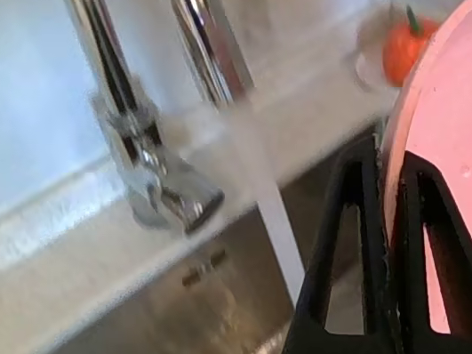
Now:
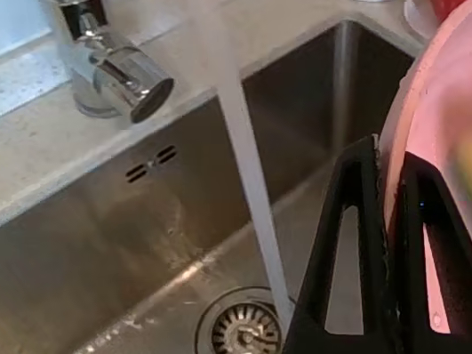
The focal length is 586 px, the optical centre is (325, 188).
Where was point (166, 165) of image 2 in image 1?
[219, 268]
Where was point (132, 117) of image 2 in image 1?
[186, 230]
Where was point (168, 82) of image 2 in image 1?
[219, 196]
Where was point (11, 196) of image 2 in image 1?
[77, 310]
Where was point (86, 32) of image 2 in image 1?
[143, 153]
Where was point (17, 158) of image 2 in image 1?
[82, 272]
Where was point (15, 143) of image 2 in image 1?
[80, 257]
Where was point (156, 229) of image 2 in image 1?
[211, 328]
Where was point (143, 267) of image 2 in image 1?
out of view
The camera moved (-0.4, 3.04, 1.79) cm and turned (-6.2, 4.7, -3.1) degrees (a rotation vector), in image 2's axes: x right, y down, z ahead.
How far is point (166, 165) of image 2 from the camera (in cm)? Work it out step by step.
Match in image 1: (219, 268)
Lens distortion: small
Corrected for the turn = (219, 268) rotated by (6.2, -4.7, 3.1) degrees = (167, 198)
Disparity in y = 198 - 165 = 33 px
Pixels from centre = 198 - 188 = 10 px
Depth = (focal length * move down - pixels from centre * move ahead) / disparity = (586 * 3.04 - 10 * 1.79) / 33 = (1781.44 - 17.9) / 33 = 1763.54 / 33 = 53.4 cm
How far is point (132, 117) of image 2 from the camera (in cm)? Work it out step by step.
Match in image 1: (186, 230)
Lens distortion: small
Corrected for the turn = (186, 230) rotated by (6.2, -4.7, 3.1) degrees = (134, 158)
Disparity in y = 158 - 117 = 41 px
Pixels from centre = 158 - 188 = -30 px
Depth = (focal length * move down - pixels from centre * move ahead) / disparity = (586 * 3.04 - (-30) * 1.79) / 41 = (1781.44 - (-53.7)) / 41 = 1835.14 / 41 = 44.8 cm
